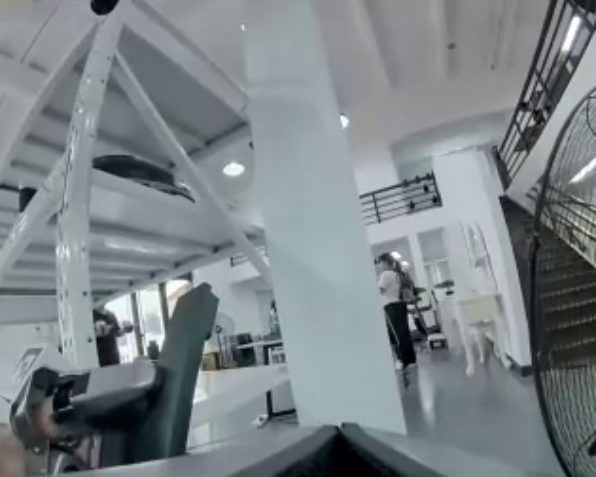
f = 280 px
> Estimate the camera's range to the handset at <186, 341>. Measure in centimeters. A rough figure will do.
22cm
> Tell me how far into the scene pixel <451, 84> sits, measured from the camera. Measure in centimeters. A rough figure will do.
536cm
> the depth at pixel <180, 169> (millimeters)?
614mm
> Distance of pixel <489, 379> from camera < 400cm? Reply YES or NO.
YES
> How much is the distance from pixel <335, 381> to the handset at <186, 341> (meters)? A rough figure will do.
0.49m
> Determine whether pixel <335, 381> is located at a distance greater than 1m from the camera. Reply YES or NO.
NO
